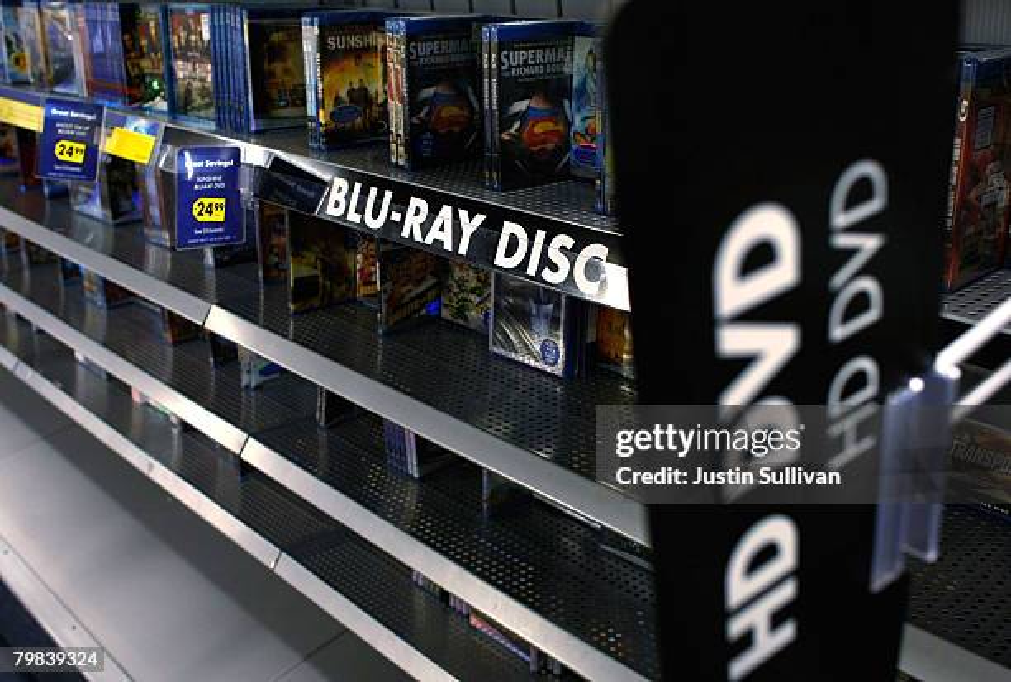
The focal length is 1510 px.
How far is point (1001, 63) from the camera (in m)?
1.266
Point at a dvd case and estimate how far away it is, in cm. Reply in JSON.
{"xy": [529, 101], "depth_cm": 155.7}
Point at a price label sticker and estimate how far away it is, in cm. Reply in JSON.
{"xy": [208, 197], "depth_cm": 182.3}
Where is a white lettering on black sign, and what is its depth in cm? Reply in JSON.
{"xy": [463, 228], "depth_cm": 152.0}
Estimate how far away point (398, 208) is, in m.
1.590
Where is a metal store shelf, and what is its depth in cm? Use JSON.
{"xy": [448, 395], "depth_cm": 166.5}
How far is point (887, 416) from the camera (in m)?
0.975
